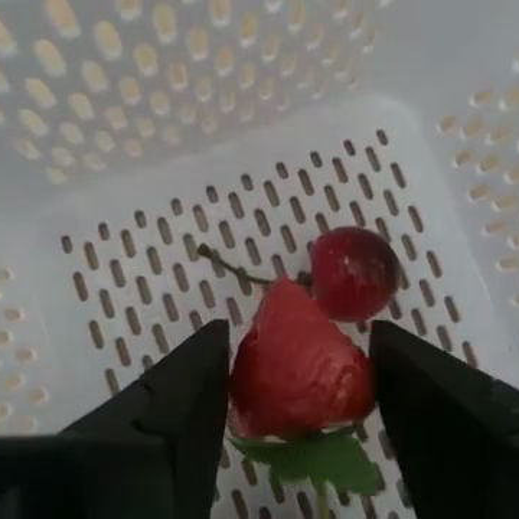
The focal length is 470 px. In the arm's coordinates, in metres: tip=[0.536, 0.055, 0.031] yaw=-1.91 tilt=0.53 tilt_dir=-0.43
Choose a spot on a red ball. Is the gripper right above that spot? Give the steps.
Red ball: at (353, 271)
Spot straight below the gripper: (306, 345)
Error right in the image ≈ 0.014 m
Error up in the image ≈ 0.019 m
Image right, in the arm's axes = (cos(yaw), sin(yaw)) = (cos(-1.91), sin(-1.91)) = (-0.333, -0.943)
Image up, in the arm's axes = (-sin(yaw), cos(yaw)) = (0.943, -0.333)
Move = error right · image right + error up · image up = 0.014 · (-0.333, -0.943) + 0.019 · (0.943, -0.333) = (0.013, -0.020) m
New position = tip + move = (0.536, 0.055) + (0.013, -0.020) = (0.549, 0.035) m
Distance to move = √(0.013² + (-0.020)²) = 0.024 m
Lined up (within 0.02 m)? 0.024 ≥ 0.02, so no
